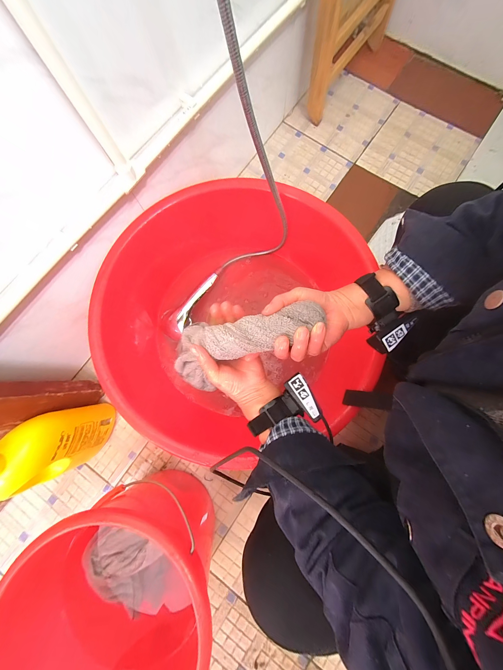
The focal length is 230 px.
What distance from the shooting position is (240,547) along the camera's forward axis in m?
0.56

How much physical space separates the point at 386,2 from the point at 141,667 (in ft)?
5.71

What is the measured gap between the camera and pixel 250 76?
0.55 meters

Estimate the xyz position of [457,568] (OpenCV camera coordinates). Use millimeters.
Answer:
(116, 132, 128)

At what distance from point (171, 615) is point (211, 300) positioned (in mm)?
659

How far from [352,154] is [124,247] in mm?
781

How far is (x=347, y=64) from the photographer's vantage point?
0.76 meters

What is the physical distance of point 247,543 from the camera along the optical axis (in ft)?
1.06

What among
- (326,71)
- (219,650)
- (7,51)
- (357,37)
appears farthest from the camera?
(357,37)

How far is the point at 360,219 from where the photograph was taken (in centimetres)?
82.1

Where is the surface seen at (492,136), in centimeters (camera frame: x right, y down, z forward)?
(81.3, -67.2, 76.6)

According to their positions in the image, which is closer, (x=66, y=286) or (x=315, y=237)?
(x=66, y=286)

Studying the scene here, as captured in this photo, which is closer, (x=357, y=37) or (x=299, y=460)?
(x=299, y=460)

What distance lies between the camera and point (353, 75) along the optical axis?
2.578ft

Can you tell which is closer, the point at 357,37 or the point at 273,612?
the point at 273,612

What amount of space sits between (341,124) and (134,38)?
2.322 feet

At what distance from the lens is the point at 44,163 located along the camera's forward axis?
33.6 cm

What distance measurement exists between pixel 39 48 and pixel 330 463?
1.885ft

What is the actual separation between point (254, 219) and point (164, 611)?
2.804 ft

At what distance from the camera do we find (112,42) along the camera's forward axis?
1.027 ft

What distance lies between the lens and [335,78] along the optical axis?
76.1 cm

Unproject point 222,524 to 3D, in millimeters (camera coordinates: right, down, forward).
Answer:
(-71, 468, 560)

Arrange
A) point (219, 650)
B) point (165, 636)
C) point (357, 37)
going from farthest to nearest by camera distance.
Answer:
point (357, 37), point (219, 650), point (165, 636)
